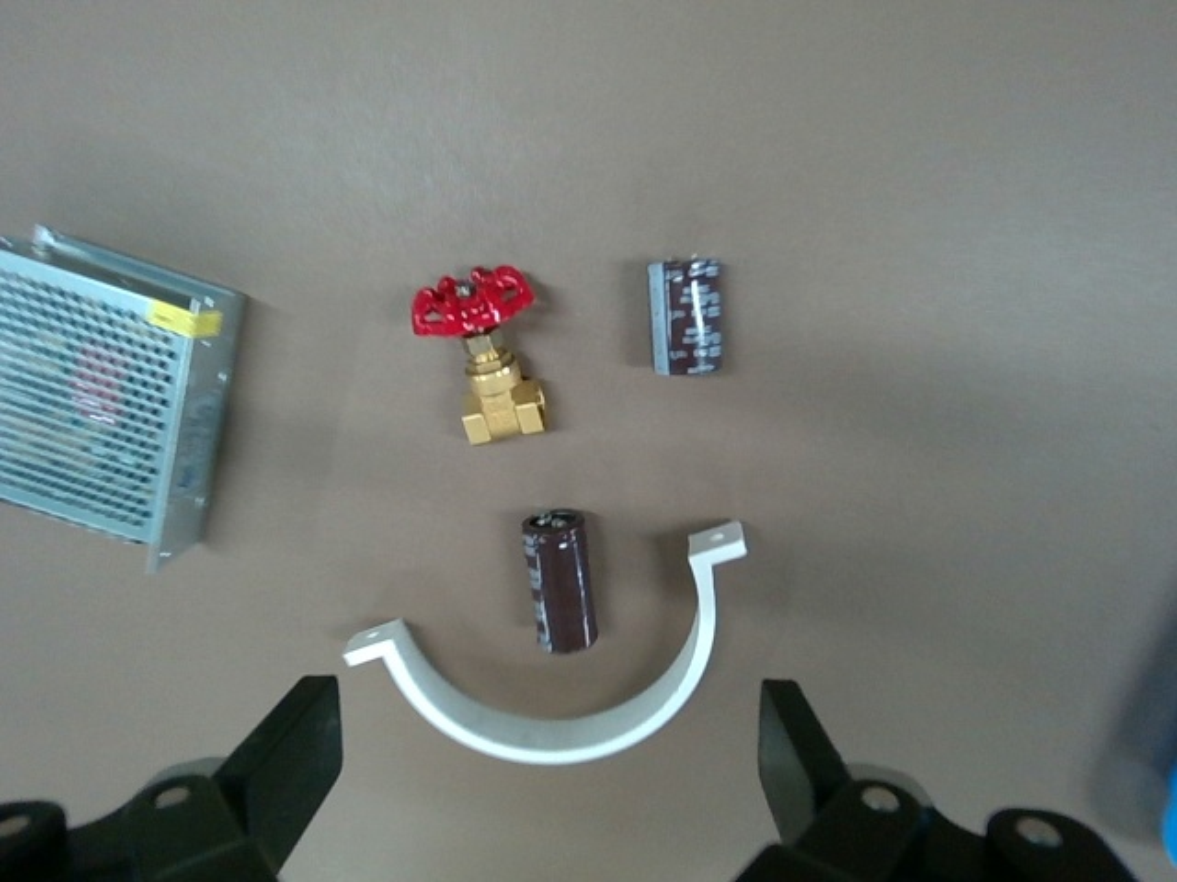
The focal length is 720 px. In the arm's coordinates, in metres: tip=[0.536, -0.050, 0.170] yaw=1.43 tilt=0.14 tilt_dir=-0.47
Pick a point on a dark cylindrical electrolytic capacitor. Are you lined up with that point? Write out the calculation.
Dark cylindrical electrolytic capacitor: pixel (554, 533)
Spot straight below the gripper: (589, 496)
Error right in the picture ~ -0.015 m
Error up in the picture ~ -0.010 m
Picture right, in the arm's axes = (cos(yaw), sin(yaw)) = (cos(1.43), sin(1.43)) = (0.140, 0.990)
Picture up, in the arm's axes = (-sin(yaw), cos(yaw)) = (-0.990, 0.140)
Move = error right * picture right + error up * picture up = -0.015 * (0.140, 0.990) + (-0.010) * (-0.990, 0.140) = (0.008, -0.016) m
New position = tip + move = (0.536, -0.050) + (0.008, -0.016) = (0.544, -0.066) m
Length of the move = sqrt(0.008**2 + (-0.016)**2) = 0.018 m
Lined up (within 0.02 m)? 0.018 < 0.02, so yes
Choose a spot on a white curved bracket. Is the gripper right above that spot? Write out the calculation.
White curved bracket: pixel (508, 735)
Spot straight below the gripper: (589, 496)
Error right in the picture ~ -0.043 m
Error up in the picture ~ -0.124 m
Picture right, in the arm's axes = (cos(yaw), sin(yaw)) = (cos(1.43), sin(1.43)) = (0.140, 0.990)
Picture up, in the arm's axes = (-sin(yaw), cos(yaw)) = (-0.990, 0.140)
Move = error right * picture right + error up * picture up = -0.043 * (0.140, 0.990) + (-0.124) * (-0.990, 0.140) = (0.117, -0.060) m
New position = tip + move = (0.536, -0.050) + (0.117, -0.060) = (0.653, -0.110) m
Length of the move = sqrt(0.117**2 + (-0.060)**2) = 0.131 m
Lined up (within 0.02 m)? 0.131 >= 0.02, so no
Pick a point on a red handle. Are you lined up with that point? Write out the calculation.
Red handle: pixel (455, 307)
Spot straight below the gripper: (589, 496)
Error right in the picture ~ -0.048 m
Error up in the picture ~ 0.090 m
Picture right, in the arm's axes = (cos(yaw), sin(yaw)) = (cos(1.43), sin(1.43)) = (0.140, 0.990)
Picture up, in the arm's axes = (-sin(yaw), cos(yaw)) = (-0.990, 0.140)
Move = error right * picture right + error up * picture up = -0.048 * (0.140, 0.990) + 0.090 * (-0.990, 0.140) = (-0.096, -0.035) m
New position = tip + move = (0.536, -0.050) + (-0.096, -0.035) = (0.440, -0.085) m
Length of the move = sqrt((-0.096)**2 + (-0.035)**2) = 0.102 m
Lined up (within 0.02 m)? 0.102 >= 0.02, so no
